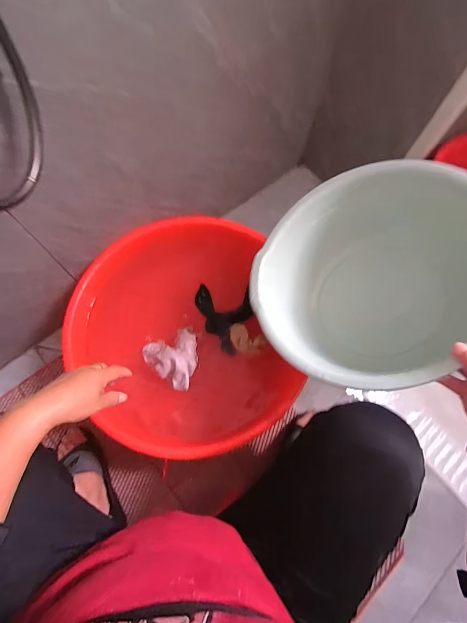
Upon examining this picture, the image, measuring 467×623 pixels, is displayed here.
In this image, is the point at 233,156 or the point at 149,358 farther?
the point at 233,156

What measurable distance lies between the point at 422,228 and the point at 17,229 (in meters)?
0.775

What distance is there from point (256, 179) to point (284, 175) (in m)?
0.135

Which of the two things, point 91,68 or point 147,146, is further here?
point 147,146

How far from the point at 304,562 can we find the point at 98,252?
0.666 m

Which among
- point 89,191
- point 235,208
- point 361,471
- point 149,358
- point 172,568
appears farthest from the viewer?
point 235,208

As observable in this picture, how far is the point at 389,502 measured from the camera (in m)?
0.351

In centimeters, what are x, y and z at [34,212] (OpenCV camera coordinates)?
(-35.3, -17.7, 53.0)

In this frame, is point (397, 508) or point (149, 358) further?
point (149, 358)

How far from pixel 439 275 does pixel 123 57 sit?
2.179 ft

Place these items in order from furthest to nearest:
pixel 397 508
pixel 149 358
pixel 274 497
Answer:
pixel 149 358 → pixel 274 497 → pixel 397 508

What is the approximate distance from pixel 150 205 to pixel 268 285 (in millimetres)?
339

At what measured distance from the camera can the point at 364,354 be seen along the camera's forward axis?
0.678 metres

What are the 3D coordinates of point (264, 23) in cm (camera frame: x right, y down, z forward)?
(5.8, -53.8, 55.7)

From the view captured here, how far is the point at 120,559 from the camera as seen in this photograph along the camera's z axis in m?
0.314

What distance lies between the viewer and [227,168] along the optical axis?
2.568 ft

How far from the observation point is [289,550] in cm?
38.1

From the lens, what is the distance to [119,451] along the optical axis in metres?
0.702

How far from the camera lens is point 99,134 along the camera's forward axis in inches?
19.33

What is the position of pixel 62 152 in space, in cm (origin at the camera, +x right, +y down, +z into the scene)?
(-26.7, -24.8, 46.5)

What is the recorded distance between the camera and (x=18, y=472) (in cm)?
32.0

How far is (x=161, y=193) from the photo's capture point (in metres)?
0.680

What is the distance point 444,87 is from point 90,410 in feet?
2.942
